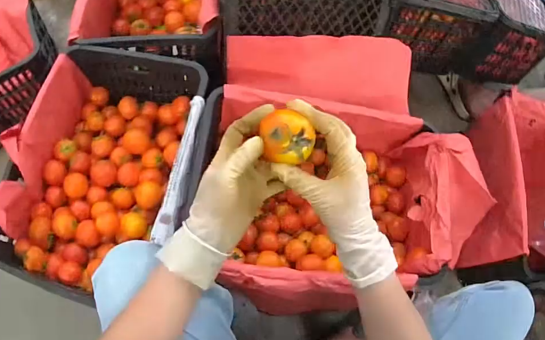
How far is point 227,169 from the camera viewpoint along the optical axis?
31.5 centimetres

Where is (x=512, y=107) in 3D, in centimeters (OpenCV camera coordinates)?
(64.7, -14.7, 76.8)

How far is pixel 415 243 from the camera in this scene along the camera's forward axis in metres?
0.72

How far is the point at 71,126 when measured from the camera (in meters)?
0.73

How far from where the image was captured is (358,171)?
1.159ft

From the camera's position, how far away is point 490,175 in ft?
2.72

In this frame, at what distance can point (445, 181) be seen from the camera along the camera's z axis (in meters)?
0.66

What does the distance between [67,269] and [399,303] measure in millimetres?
557

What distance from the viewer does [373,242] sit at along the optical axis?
14.17 inches

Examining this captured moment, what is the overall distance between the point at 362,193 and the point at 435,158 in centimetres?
40.1

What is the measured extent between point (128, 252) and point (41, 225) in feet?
1.16

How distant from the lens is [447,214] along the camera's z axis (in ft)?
2.07

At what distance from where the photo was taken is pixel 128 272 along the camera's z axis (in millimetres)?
358

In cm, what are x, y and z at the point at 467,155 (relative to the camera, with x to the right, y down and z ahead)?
(42.5, -2.3, 67.9)

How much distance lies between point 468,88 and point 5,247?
1443 millimetres

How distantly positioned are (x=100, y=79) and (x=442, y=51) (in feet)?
2.87

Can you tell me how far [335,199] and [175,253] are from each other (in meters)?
0.17

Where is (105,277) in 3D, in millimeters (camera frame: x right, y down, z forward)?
(-193, 131, 369)
